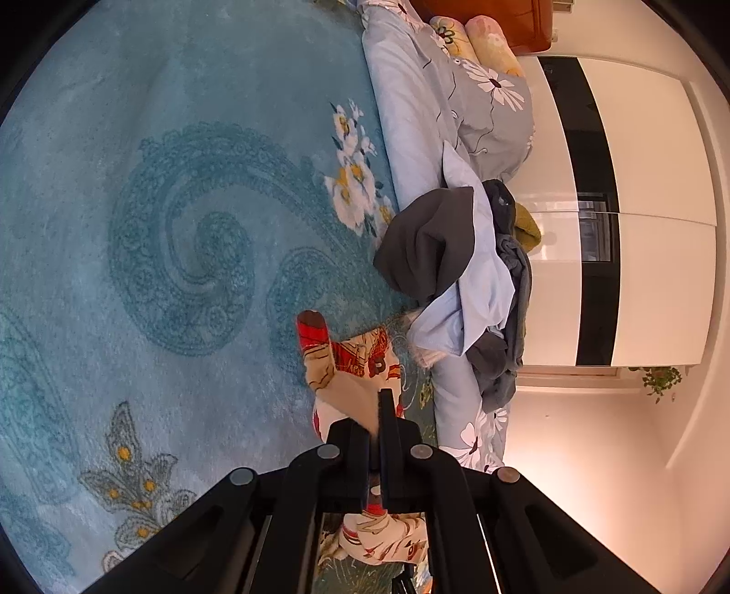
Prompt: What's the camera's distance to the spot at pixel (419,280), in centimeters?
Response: ~33.1 centimeters

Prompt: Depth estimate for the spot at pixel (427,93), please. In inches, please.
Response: ~13.3 inches

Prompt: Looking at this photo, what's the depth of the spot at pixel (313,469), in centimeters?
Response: ~7.0 centimeters

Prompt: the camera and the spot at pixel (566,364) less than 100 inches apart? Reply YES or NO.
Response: YES

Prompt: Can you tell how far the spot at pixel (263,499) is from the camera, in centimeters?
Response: ~6.2 centimeters

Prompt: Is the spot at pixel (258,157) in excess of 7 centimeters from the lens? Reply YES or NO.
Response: YES

